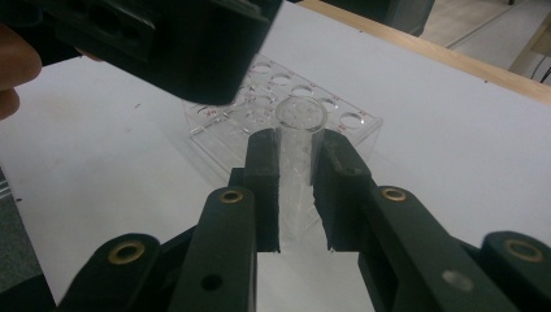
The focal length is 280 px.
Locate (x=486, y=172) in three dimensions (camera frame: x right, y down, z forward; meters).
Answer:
(0.201, 0.016, 0.266)

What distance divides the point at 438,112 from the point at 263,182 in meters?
0.322

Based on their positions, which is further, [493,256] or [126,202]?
[126,202]

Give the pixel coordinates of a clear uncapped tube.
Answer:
(299, 130)

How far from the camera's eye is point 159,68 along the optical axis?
56 mm

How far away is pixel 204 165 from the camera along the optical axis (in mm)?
262

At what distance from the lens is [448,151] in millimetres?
283

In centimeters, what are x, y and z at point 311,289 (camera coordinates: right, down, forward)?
(2.4, 9.0, 19.1)

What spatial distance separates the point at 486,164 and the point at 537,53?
1380 millimetres

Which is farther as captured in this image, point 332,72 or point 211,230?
point 332,72

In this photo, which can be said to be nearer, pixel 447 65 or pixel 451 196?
pixel 451 196

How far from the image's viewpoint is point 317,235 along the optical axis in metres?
0.217

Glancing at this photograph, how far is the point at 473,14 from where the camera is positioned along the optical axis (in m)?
2.391

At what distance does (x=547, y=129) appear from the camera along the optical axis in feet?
1.017

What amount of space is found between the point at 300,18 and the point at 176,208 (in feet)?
1.328

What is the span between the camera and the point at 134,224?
22.0 centimetres

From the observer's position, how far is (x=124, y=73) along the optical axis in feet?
1.191

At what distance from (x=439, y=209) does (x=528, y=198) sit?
0.085 meters
